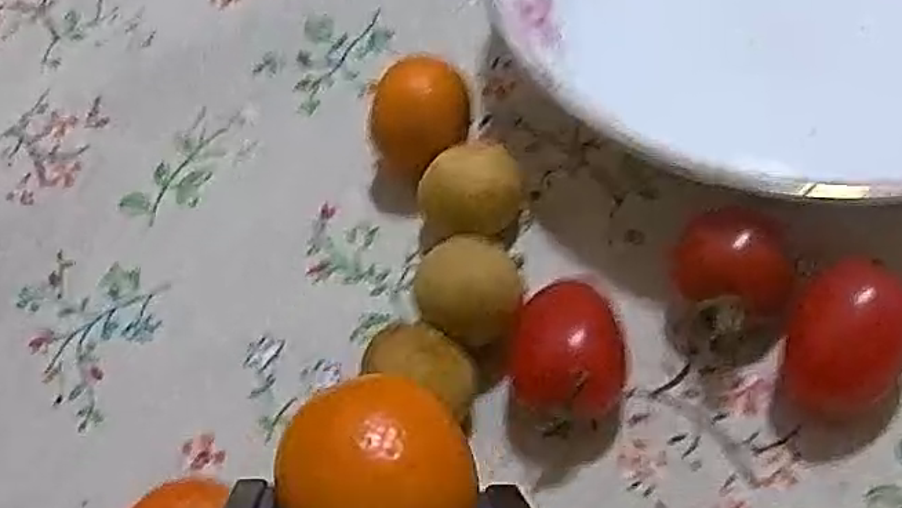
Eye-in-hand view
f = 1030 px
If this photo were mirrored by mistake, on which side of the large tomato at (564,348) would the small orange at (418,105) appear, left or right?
right
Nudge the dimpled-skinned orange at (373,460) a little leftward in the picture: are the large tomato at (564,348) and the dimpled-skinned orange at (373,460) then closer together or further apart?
further apart
